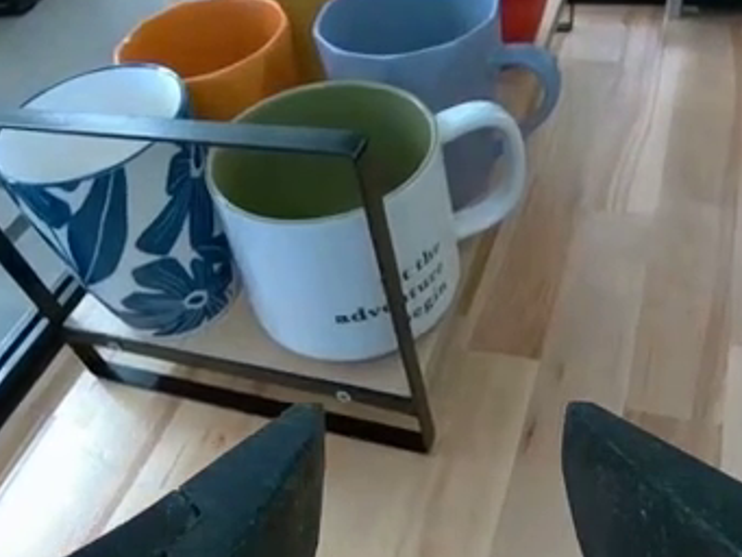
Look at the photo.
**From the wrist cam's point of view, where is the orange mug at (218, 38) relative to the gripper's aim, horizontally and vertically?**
Left: 103 millimeters, then up: 66 millimeters

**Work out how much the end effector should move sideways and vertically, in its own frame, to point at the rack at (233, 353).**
Left: 84 millimeters, then down: 75 millimeters

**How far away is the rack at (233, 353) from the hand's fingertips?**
Approx. 237 millimeters

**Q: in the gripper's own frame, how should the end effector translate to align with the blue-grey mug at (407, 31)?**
Left: 2 millimeters, then up: 68 millimeters

